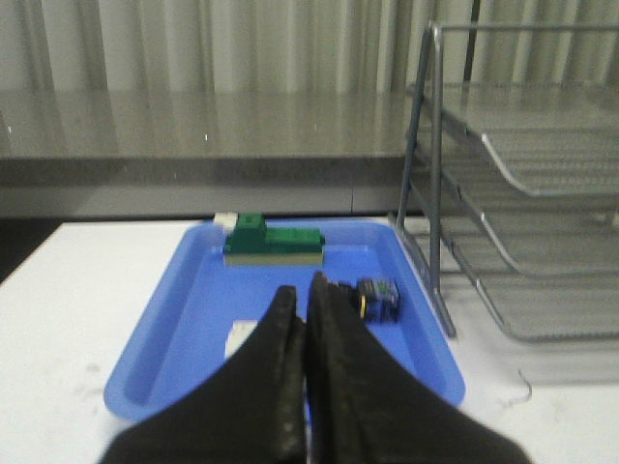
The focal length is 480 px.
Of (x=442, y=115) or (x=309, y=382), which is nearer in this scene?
(x=309, y=382)

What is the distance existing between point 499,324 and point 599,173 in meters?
0.15

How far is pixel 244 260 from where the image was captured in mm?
555

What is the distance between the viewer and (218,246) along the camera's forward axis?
58.8 centimetres

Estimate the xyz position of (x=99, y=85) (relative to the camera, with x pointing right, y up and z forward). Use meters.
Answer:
(-0.528, 0.318, 1.203)

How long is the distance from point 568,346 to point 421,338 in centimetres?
14.0

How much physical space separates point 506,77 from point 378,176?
2.365 feet

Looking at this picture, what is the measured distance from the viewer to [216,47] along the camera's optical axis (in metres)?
1.15

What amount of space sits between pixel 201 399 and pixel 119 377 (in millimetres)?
317

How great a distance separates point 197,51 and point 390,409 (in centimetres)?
121.2

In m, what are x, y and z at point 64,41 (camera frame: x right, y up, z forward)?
(-0.580, 0.405, 1.137)

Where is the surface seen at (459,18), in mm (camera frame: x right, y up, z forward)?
(358, 463, 1149)

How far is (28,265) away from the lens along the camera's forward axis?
1.844 feet

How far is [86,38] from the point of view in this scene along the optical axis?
1.16 m

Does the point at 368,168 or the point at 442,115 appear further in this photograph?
the point at 368,168

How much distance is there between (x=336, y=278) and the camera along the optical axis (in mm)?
534

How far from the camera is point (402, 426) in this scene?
0.199ft

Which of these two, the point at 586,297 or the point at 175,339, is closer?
the point at 175,339

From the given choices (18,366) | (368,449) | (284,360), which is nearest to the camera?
(368,449)

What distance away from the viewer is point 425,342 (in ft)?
1.29

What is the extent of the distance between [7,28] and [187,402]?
1.35 m

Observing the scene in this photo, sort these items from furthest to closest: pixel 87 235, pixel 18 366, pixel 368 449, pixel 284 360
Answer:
1. pixel 87 235
2. pixel 18 366
3. pixel 284 360
4. pixel 368 449

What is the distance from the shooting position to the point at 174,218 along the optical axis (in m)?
0.69
